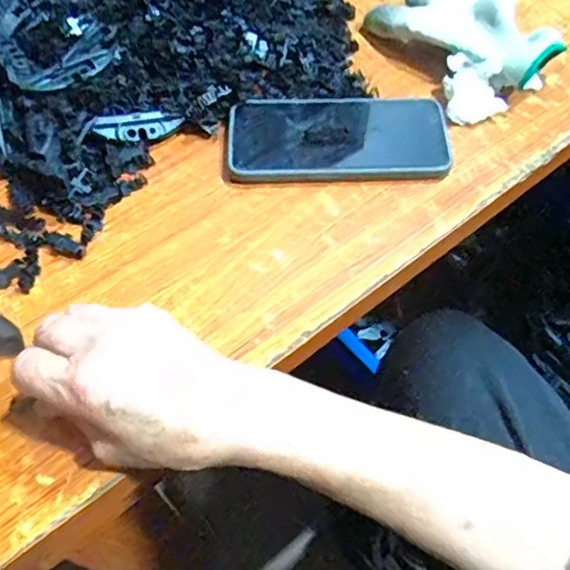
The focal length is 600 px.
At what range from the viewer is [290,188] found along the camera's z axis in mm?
441

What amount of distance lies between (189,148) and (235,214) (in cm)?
7.8

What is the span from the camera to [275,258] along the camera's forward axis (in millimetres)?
407

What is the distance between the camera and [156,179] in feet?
1.484

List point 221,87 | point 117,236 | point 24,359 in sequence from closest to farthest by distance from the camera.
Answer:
point 24,359 < point 117,236 < point 221,87

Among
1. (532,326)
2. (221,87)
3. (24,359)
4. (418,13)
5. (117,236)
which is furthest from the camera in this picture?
(532,326)

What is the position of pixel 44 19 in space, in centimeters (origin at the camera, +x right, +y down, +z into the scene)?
(-20.9, -23.1, 52.0)

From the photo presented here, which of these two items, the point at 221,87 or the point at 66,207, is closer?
the point at 66,207

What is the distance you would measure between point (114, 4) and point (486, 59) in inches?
12.62

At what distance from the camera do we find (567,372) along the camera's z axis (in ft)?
2.435

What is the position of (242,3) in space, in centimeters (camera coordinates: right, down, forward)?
(-3.7, -24.2, 51.5)

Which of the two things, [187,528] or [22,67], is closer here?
[22,67]

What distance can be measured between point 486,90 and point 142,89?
270 millimetres

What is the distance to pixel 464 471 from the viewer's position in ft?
1.087

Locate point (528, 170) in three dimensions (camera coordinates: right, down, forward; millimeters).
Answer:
(182, -86, 446)

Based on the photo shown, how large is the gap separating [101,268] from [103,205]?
5.1 centimetres

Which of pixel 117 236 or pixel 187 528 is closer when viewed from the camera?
pixel 117 236

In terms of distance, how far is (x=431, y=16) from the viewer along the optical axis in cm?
52.7

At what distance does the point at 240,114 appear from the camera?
0.471 meters

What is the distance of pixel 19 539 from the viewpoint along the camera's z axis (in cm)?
31.7

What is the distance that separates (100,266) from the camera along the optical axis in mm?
412

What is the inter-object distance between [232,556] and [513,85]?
68.0 cm

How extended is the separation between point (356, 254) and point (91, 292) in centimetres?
18.1
